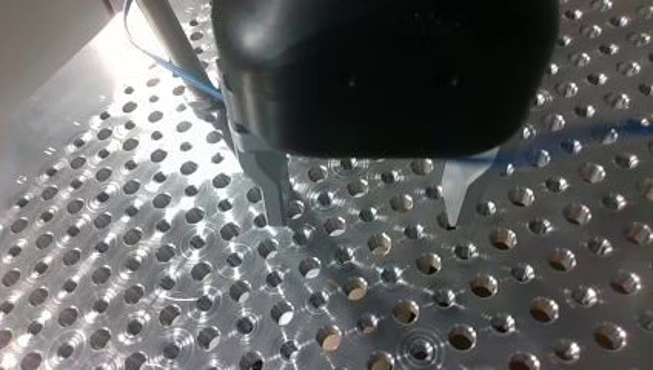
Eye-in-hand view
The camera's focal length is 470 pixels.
closest between point column 610, row 218 and the slim post at pixel column 170, row 37:
Point column 610, row 218
estimated depth of point column 274, row 244:
19.0 cm
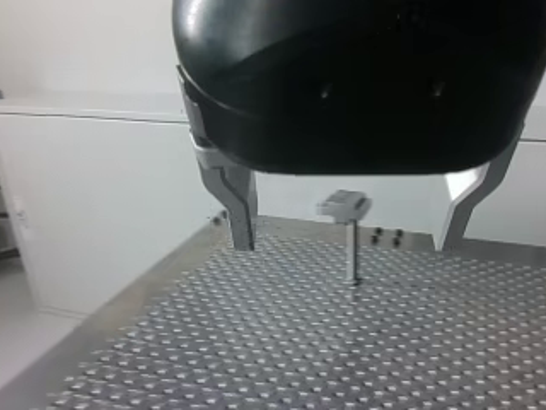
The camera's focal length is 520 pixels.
closest between point column 65, row 127 and the clip-topped post at pixel column 343, row 204:
The clip-topped post at pixel column 343, row 204
estimated depth of point column 427, row 340:
48.8 cm
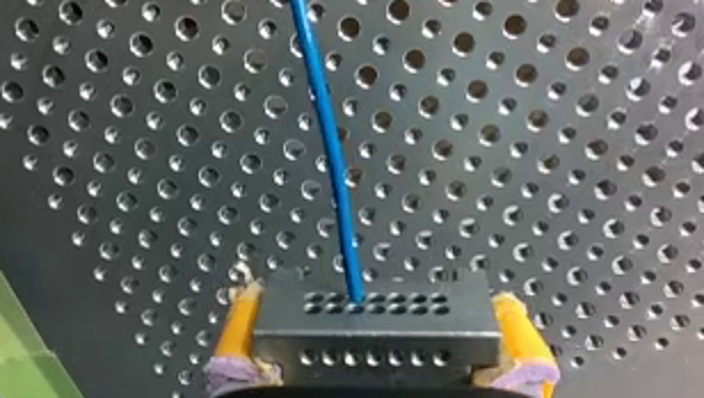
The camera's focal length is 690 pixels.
closest between point column 590, row 323 and the grey connector block at pixel column 373, row 314:
The grey connector block at pixel column 373, row 314
estimated depth of point column 305, row 325:
12.0 cm
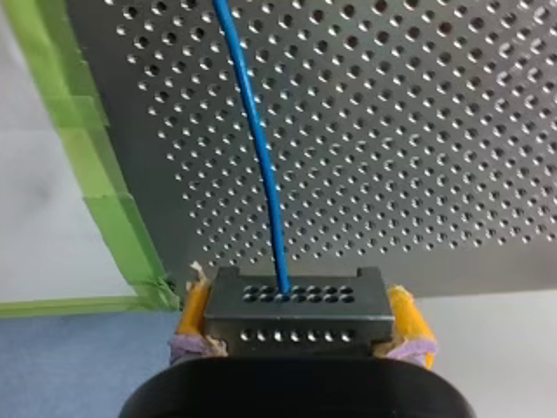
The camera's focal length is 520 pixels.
closest between point column 307, row 242 and point column 376, row 314:
Point column 376, row 314
estimated depth of the black connector at pixel column 331, row 333:
12.4 cm
